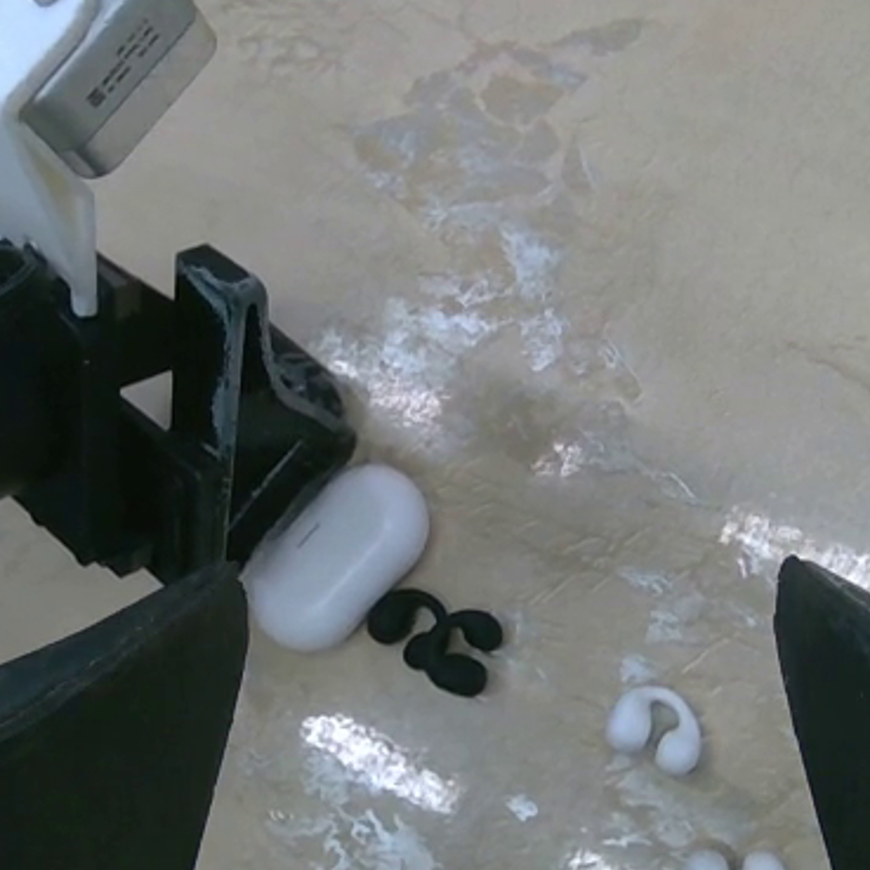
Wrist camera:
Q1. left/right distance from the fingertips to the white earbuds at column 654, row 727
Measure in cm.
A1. For the white earbuds at column 654, row 727: 4.2 cm to the right.

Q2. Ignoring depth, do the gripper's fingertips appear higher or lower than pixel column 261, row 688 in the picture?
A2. The gripper's fingertips are higher in the picture.

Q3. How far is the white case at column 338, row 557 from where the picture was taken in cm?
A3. About 29.0 cm.

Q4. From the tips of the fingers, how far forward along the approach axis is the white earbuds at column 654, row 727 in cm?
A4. The white earbuds at column 654, row 727: 3.5 cm.

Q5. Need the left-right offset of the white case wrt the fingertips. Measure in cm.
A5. Probably 5.4 cm to the left.

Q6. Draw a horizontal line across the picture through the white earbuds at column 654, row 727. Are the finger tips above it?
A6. Yes.

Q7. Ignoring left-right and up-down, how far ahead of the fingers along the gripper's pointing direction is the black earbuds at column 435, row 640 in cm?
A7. It's 6.2 cm.

